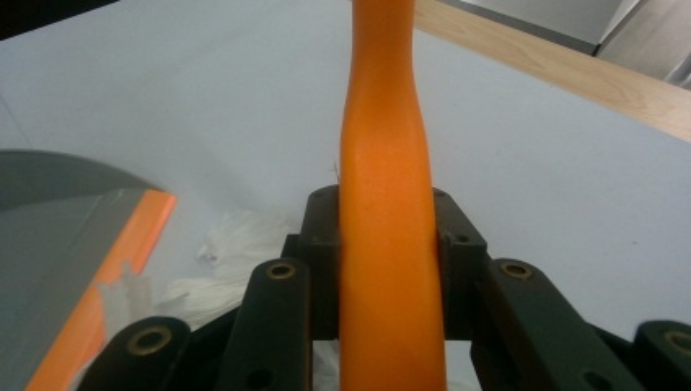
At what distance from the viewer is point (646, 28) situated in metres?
1.561

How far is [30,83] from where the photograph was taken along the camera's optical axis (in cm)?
28.2

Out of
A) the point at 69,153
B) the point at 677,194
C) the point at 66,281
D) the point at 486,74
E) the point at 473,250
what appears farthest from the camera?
the point at 486,74

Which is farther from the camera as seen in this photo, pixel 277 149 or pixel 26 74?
pixel 26 74

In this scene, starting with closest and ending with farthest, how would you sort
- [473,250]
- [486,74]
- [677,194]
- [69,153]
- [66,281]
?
[473,250] < [66,281] < [677,194] < [69,153] < [486,74]

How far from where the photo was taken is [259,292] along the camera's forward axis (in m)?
0.065

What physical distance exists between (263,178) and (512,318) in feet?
0.580

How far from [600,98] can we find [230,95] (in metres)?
0.293

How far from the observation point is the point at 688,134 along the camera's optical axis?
0.256 m

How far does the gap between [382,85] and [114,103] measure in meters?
0.252

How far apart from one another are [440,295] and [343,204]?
1.20 inches

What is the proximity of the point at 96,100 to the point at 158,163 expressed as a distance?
97 millimetres

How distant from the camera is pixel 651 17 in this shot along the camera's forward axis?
1620 mm

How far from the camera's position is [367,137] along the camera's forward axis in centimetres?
9.0

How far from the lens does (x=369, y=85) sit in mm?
94

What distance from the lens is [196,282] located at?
0.571 feet

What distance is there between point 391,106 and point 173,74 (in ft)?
0.841

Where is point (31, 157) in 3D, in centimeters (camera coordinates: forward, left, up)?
(22.4, 20.0, 2.4)

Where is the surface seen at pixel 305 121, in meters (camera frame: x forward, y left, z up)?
(0.246, 0.027, 0.051)

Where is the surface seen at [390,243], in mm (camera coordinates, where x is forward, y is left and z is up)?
(79, -10, -11)

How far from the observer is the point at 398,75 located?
0.094 metres

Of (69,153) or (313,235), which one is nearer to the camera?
(313,235)

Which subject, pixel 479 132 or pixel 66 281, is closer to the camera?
pixel 66 281
